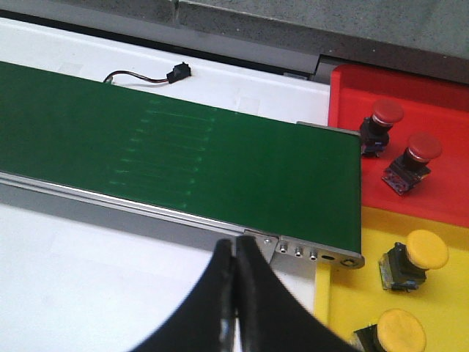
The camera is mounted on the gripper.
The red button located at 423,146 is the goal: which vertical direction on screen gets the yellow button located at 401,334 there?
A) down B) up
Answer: B
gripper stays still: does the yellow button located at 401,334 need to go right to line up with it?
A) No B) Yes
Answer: A
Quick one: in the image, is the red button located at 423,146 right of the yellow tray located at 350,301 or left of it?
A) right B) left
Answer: A
